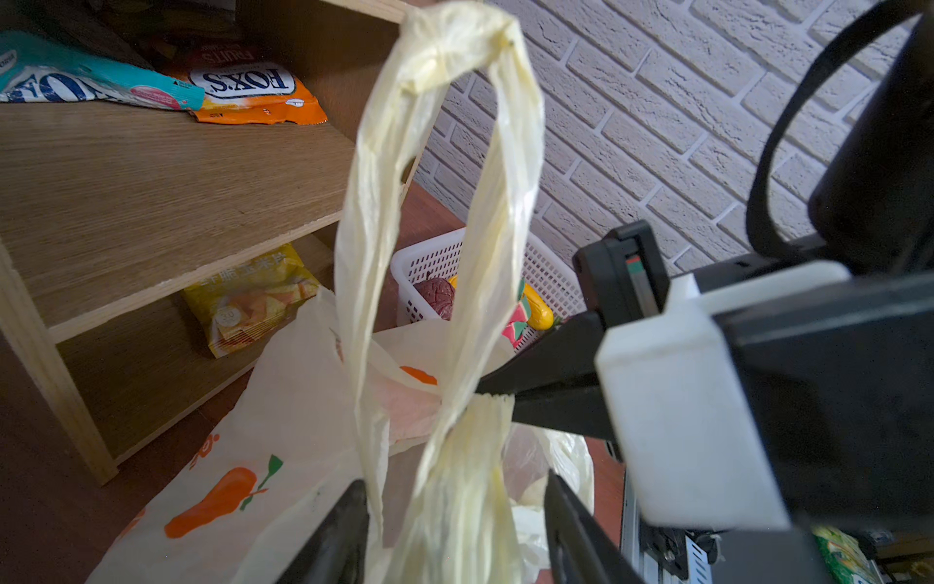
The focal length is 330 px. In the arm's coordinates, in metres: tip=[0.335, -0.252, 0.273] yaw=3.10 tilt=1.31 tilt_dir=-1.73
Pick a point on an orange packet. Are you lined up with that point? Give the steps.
Orange packet: at (251, 88)
Spot straight below the gripper: (374, 565)
Error right in the picture: about -0.189 m
Error up in the picture: about 0.328 m
Picture right, in the arm's axes = (cos(yaw), sin(yaw)) = (cos(3.10), sin(3.10)) = (-0.999, 0.042)
Picture up, in the arm's axes = (-sin(yaw), cos(yaw)) = (-0.042, -0.999)
Move = error right * picture right + error up * picture up = -0.189 * (-0.999, 0.042) + 0.328 * (-0.042, -0.999) = (0.175, -0.336) m
Target = tip + move = (0.335, -0.252) + (0.175, -0.336) = (0.510, -0.588) m
Distance to move = sqrt(0.175^2 + (-0.336)^2) = 0.379 m
Lined up (within 0.02 m)? 0.379 >= 0.02, so no
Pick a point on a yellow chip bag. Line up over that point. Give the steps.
Yellow chip bag: at (241, 302)
Spot straight below the gripper: (374, 565)
Error right in the picture: about -0.146 m
Error up in the picture: about 0.213 m
Picture right, in the arm's axes = (cos(yaw), sin(yaw)) = (cos(3.10), sin(3.10)) = (-0.999, 0.042)
Picture up, in the arm's axes = (-sin(yaw), cos(yaw)) = (-0.042, -0.999)
Move = error right * picture right + error up * picture up = -0.146 * (-0.999, 0.042) + 0.213 * (-0.042, -0.999) = (0.137, -0.219) m
Target = tip + move = (0.335, -0.252) + (0.137, -0.219) = (0.472, -0.471) m
Distance to move = sqrt(0.137^2 + (-0.219)^2) = 0.258 m
Lined up before the move (within 0.02 m)? 0.258 >= 0.02, so no
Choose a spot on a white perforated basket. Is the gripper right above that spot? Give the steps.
White perforated basket: at (426, 260)
Spot straight below the gripper: (374, 565)
Error right in the picture: about 0.033 m
Error up in the picture: about 0.339 m
Picture right, in the arm's axes = (cos(yaw), sin(yaw)) = (cos(3.10), sin(3.10)) = (-0.999, 0.042)
Picture up, in the arm's axes = (-sin(yaw), cos(yaw)) = (-0.042, -0.999)
Move = error right * picture right + error up * picture up = 0.033 * (-0.999, 0.042) + 0.339 * (-0.042, -0.999) = (-0.047, -0.337) m
Target = tip + move = (0.335, -0.252) + (-0.047, -0.337) = (0.288, -0.589) m
Distance to move = sqrt((-0.047)^2 + (-0.337)^2) = 0.340 m
Lined up (within 0.02 m)? 0.340 >= 0.02, so no
